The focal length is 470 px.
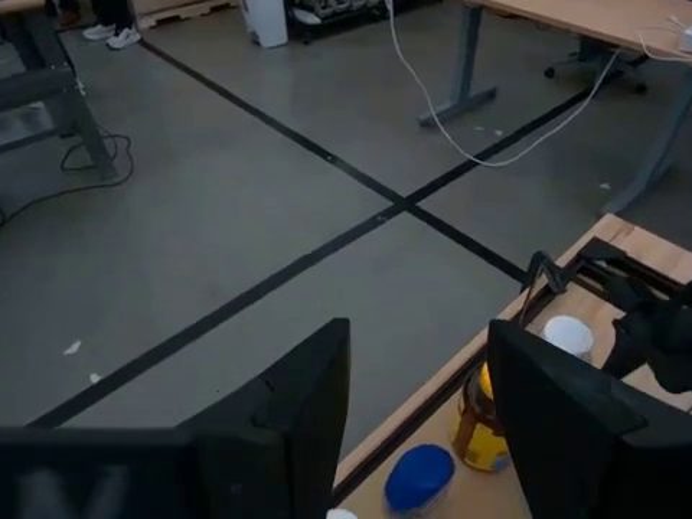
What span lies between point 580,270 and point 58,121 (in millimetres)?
2705

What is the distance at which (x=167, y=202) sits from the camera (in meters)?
2.311

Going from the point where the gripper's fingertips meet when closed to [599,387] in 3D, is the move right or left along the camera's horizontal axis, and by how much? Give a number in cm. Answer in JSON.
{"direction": "right", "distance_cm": 2.0}

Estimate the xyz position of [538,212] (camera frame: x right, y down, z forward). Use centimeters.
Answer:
(93.2, -22.7, 218.8)

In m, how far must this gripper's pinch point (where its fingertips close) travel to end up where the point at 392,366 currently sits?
1.536

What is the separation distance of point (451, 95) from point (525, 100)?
1.784ft

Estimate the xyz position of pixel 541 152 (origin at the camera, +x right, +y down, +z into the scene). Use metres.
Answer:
(1.112, -0.611, 2.572)

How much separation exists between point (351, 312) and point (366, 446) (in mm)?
1243

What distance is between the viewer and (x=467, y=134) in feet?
8.974

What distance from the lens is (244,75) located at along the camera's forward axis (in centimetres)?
336.3

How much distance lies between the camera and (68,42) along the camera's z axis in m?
3.883

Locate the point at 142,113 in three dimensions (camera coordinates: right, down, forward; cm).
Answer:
(-125.4, -90.5, 299.0)

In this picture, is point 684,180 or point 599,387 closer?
point 599,387

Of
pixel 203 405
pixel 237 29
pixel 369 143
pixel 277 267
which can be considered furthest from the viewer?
pixel 237 29

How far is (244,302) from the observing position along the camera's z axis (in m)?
1.836

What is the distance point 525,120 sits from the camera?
283.7 centimetres

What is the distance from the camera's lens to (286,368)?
0.261ft

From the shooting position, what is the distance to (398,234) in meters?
2.099

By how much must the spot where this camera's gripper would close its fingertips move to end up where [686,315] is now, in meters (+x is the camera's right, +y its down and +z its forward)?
(0.204, 0.016, 0.177)

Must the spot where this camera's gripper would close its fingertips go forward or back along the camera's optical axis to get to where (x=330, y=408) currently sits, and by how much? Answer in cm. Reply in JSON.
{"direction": "back", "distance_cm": 2.7}

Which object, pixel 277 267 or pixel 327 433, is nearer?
pixel 327 433

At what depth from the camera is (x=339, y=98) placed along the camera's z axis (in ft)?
10.116

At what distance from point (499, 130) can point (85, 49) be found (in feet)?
10.580

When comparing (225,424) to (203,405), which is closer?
(225,424)

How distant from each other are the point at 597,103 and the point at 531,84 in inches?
18.58

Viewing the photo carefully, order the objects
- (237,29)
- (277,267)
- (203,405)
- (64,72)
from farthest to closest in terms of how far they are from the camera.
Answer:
1. (237,29)
2. (64,72)
3. (277,267)
4. (203,405)

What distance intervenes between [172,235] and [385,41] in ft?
8.650
